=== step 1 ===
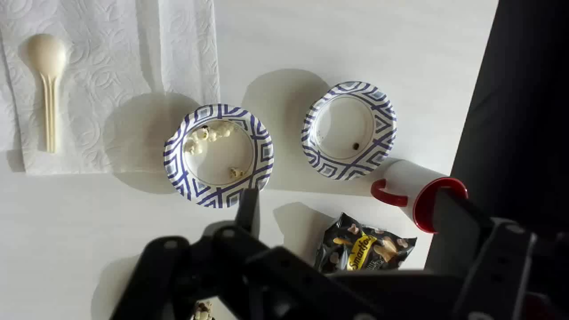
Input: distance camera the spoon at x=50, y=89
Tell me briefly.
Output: 407 millimeters or so.
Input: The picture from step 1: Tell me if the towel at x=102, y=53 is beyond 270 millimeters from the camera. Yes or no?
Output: yes
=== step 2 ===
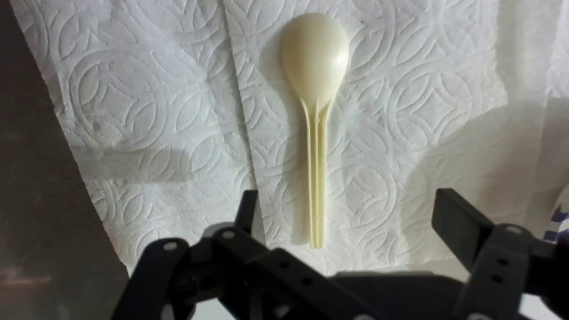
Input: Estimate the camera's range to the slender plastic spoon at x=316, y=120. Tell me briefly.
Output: Roughly 196 millimeters from the viewpoint.
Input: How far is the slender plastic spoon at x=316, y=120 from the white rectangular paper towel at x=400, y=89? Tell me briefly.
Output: Just about 53 millimeters.
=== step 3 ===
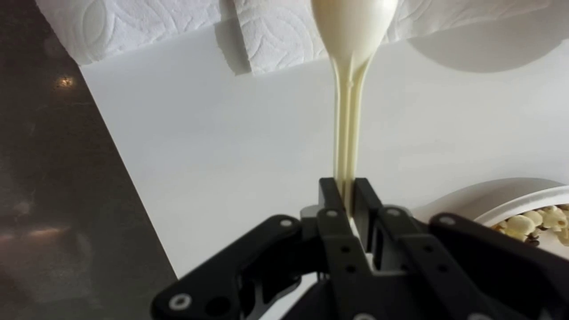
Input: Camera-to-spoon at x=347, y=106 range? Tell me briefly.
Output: Estimated at 149 millimeters.
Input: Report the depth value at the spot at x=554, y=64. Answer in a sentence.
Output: It's roughly 218 millimeters from the lens.
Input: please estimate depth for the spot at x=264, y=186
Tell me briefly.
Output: 253 millimeters from the camera.
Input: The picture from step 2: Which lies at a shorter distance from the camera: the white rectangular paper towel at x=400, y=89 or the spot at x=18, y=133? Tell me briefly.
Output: Looks like the white rectangular paper towel at x=400, y=89.
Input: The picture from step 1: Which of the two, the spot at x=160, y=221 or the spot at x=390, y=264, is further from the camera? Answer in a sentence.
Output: The spot at x=390, y=264 is farther.
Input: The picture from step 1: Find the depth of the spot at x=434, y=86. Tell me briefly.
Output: About 529 millimeters from the camera.
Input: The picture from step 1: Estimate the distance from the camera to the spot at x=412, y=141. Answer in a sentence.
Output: It's about 551 millimeters away.
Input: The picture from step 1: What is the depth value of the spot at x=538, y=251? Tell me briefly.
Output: About 112 millimeters from the camera.
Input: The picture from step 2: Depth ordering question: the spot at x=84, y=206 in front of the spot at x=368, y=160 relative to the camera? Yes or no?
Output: no
